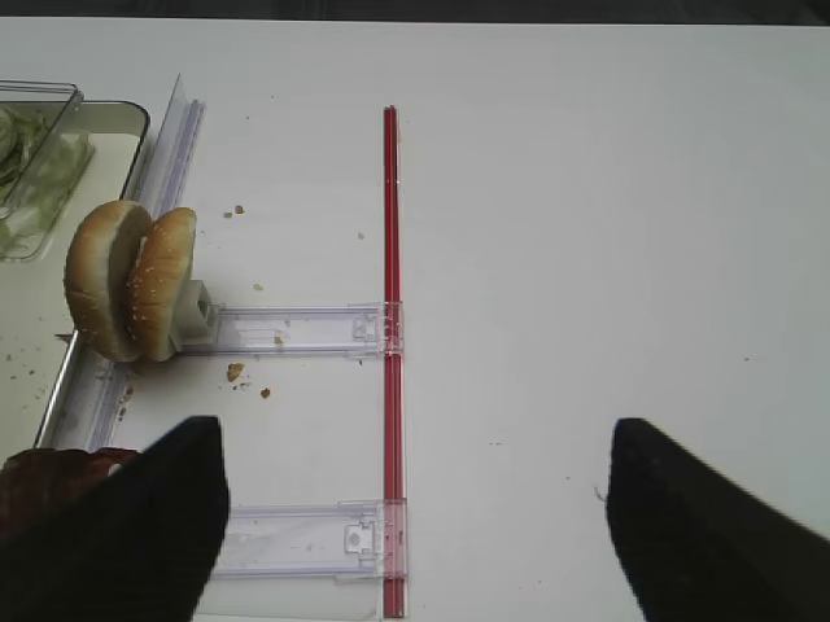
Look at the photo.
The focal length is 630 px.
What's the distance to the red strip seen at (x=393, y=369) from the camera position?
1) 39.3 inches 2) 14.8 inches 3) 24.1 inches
2) 14.8 inches

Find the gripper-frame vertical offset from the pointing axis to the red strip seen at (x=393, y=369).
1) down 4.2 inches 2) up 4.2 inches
1) down 4.2 inches

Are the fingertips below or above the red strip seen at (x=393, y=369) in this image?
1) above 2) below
2) below

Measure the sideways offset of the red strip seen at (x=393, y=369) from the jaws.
Left 0.5 inches.

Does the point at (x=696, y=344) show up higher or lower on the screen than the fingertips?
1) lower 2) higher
2) higher

